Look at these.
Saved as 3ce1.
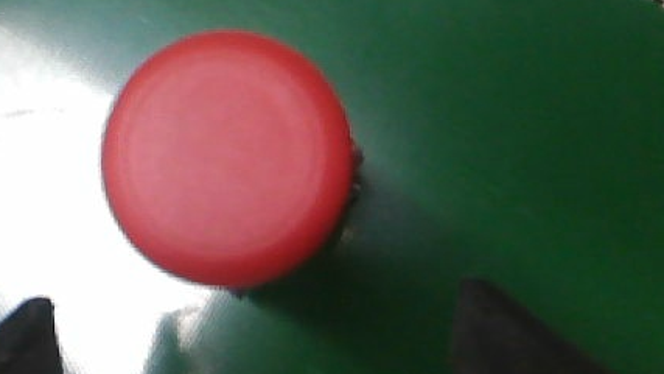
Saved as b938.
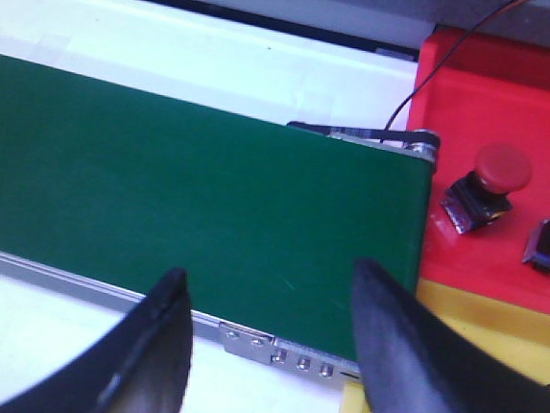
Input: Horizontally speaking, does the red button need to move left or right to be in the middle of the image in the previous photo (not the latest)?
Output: Right
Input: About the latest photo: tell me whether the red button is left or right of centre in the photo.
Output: Right
